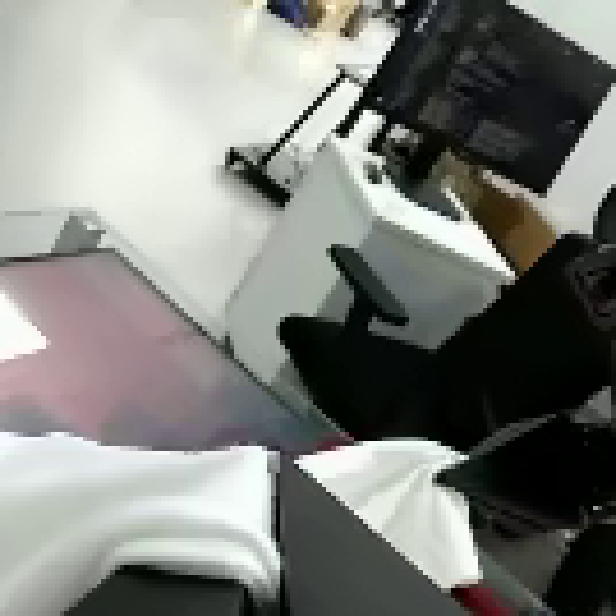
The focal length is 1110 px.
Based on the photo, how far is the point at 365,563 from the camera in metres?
0.134

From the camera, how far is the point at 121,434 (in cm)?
111.4

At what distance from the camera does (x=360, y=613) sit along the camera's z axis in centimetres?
12.3

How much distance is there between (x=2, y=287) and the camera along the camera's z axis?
1.225 meters

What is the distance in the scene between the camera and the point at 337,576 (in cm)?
13.1

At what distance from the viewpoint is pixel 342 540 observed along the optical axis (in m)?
0.140

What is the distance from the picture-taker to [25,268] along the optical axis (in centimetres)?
128.7
